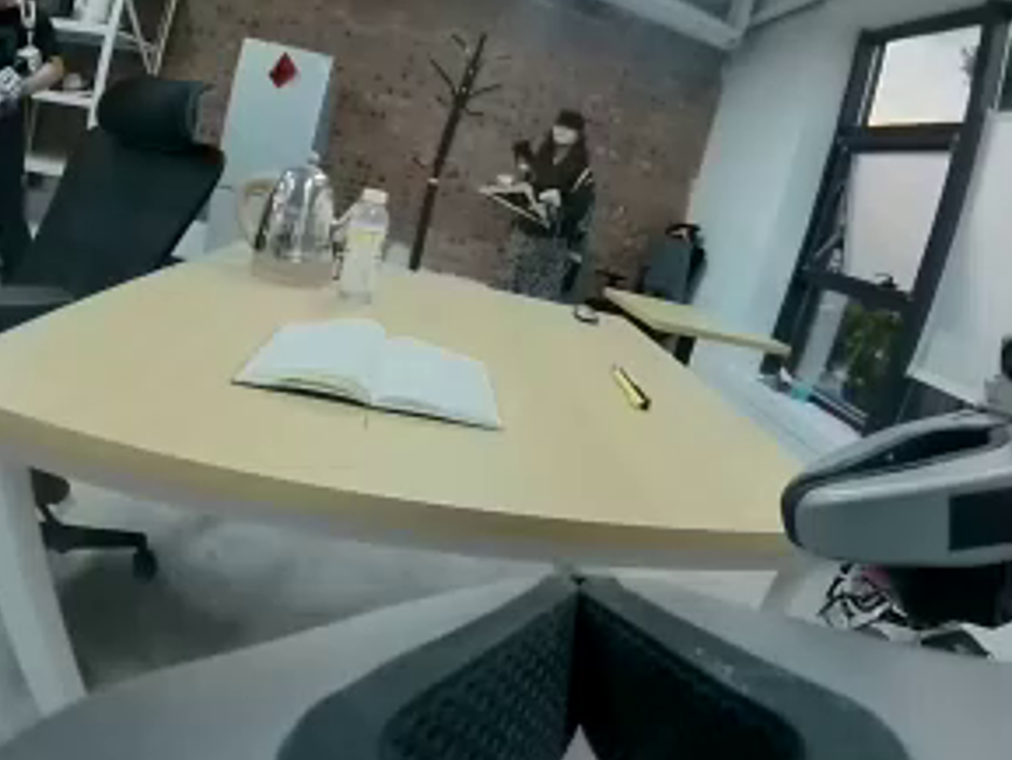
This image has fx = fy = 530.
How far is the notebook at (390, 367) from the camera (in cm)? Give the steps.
Real size: about 27.4 cm
Edges: (263, 344), (490, 386)
Size in pixels = sqrt((490 - 263)^2 + (386 - 344)^2) = 231 px
Depth = focal length * real size / size in pixels = 530 * 27.4 / 231 = 62.9 cm
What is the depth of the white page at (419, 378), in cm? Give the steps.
Real size: about 13.4 cm
Edges: (380, 371), (493, 391)
Size in pixels = sqrt((493 - 380)^2 + (391 - 371)^2) = 115 px
Depth = focal length * real size / size in pixels = 530 * 13.4 / 115 = 61.8 cm
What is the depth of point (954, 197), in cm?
208.9
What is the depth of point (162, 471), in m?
0.345
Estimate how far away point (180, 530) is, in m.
1.095
